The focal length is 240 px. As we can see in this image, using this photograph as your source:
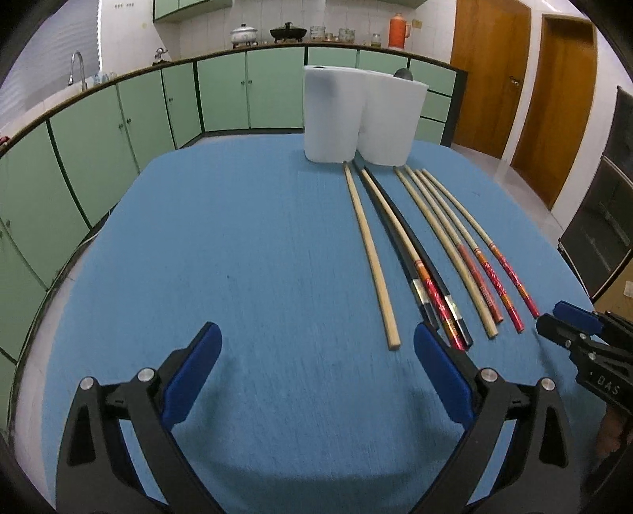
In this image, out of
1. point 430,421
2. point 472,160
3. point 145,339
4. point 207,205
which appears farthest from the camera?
point 472,160

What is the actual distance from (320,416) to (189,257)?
14.9 centimetres

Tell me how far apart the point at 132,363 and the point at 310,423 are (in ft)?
0.384

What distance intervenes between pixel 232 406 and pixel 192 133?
216.5 centimetres

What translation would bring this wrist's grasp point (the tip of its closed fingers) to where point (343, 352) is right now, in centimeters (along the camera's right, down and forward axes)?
(1.5, 1.8, -0.1)

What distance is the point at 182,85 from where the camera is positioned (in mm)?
1286

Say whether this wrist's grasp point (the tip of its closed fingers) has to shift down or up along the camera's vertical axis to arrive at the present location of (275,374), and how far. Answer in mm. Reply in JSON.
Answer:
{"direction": "down", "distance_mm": 28}

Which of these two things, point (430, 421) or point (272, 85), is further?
point (272, 85)

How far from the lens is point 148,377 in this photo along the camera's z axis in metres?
0.060

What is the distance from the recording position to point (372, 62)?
1255 mm

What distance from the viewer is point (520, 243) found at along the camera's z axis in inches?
8.03

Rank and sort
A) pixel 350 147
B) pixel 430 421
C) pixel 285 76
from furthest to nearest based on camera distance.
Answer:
pixel 285 76
pixel 350 147
pixel 430 421

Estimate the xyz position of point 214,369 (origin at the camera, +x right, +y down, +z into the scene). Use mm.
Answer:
(-59, 62, 118)

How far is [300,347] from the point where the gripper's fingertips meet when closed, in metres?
0.018

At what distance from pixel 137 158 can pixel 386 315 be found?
5.375ft

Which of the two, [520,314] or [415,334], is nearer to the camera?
[415,334]

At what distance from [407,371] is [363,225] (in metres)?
0.123

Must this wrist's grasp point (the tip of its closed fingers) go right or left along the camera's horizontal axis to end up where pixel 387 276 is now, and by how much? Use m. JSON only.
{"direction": "right", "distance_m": 0.050}

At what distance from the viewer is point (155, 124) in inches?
45.92

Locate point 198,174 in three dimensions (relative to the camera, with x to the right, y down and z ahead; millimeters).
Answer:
(-154, -108, 270)

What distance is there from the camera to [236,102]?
1.598 metres

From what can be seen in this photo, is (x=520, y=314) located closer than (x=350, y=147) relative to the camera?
Yes

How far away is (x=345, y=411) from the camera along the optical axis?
0.349 ft

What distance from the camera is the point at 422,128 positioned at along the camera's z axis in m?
1.563

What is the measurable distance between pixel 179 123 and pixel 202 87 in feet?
1.290

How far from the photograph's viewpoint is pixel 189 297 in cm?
14.9

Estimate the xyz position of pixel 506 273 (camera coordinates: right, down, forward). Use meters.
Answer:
(0.173, 0.014, 0.173)
